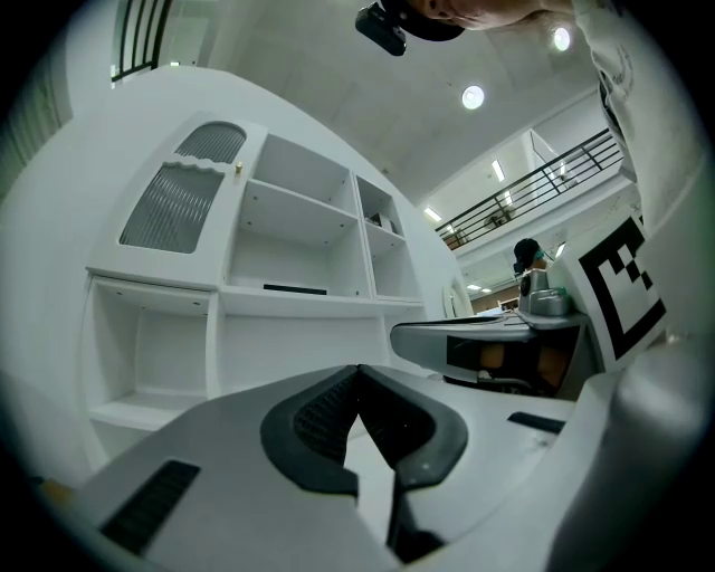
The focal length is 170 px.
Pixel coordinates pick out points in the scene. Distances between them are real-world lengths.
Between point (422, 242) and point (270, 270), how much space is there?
56.25 inches

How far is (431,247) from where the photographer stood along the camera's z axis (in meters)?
1.696

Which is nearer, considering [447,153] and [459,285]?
[459,285]

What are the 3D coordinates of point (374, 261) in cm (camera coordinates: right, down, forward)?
(9.8, -12.5, 91.6)

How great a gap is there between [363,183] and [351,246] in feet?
1.287

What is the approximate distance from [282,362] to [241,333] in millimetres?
156

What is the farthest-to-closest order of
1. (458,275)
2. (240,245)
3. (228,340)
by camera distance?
(458,275) → (240,245) → (228,340)

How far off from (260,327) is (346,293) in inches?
12.38

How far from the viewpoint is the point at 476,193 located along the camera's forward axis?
378.8 cm

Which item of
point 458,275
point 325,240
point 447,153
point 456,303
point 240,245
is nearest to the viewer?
point 240,245

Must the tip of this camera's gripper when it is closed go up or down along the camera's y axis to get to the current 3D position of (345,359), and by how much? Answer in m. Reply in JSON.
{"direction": "down", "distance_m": 0.243}

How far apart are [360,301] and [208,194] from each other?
0.475 meters

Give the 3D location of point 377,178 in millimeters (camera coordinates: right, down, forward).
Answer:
(198, -1050, 1497)

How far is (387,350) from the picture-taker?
0.783 meters

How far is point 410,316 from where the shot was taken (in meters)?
0.742

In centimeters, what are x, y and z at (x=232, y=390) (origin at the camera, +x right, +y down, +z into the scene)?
(-35.3, 30.2, 37.2)

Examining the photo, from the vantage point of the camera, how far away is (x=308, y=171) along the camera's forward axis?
0.667m

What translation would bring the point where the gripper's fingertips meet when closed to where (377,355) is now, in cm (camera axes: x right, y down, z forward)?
(8.4, 27.4, 63.1)

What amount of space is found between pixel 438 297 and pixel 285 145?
4.741 feet

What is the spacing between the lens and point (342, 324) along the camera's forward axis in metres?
0.686

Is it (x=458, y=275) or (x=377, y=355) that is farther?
(x=458, y=275)

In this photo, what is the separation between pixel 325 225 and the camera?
0.604m

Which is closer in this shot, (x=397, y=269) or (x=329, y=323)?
(x=329, y=323)

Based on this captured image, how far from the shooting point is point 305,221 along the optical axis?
568mm

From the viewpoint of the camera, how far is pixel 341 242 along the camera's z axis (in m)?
0.677

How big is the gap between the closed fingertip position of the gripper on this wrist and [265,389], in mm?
67

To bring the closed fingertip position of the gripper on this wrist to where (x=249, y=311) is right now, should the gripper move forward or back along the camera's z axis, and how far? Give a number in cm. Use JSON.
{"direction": "forward", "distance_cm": 31.1}
